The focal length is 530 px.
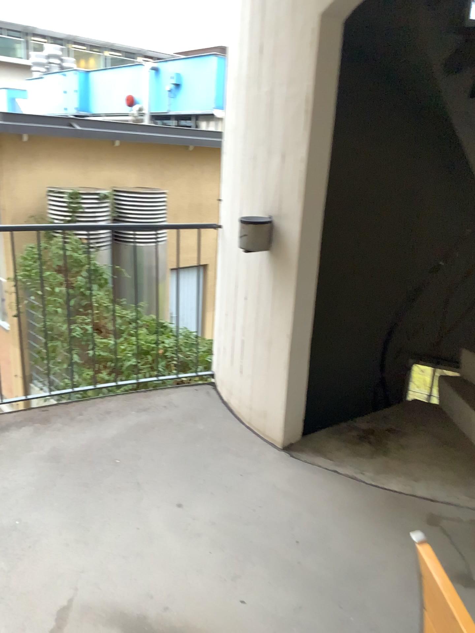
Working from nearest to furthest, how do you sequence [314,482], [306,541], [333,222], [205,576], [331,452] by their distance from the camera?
[205,576] < [306,541] < [314,482] < [331,452] < [333,222]

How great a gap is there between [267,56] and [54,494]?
2143mm

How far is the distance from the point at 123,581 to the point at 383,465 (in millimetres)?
1396

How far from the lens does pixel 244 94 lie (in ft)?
8.48

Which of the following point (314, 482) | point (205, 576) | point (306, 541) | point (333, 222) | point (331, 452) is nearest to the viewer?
point (205, 576)

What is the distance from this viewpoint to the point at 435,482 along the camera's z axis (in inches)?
98.8

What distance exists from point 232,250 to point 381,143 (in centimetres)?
234

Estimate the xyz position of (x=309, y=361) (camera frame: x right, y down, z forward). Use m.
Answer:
(0.66, 0.47, 4.79)

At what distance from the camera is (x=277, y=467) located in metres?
2.55

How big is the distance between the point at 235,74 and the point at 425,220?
2.63m

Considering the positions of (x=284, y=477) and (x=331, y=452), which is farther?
(x=331, y=452)

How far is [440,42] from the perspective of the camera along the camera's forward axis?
342 cm

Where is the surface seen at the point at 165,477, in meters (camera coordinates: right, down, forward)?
(-0.32, 0.77, 2.40)

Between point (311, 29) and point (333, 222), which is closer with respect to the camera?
point (311, 29)

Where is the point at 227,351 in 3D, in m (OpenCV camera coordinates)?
(-0.05, 0.24, 3.03)

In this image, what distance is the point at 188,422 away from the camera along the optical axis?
2.89 m

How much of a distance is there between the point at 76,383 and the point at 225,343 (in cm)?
90

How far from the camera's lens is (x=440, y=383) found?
10.7ft

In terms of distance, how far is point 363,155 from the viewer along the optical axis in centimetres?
456

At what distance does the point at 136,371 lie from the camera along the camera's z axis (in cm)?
323

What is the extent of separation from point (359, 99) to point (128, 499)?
11.9 feet

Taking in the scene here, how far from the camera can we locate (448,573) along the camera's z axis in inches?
71.9

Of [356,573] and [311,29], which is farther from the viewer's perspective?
[311,29]
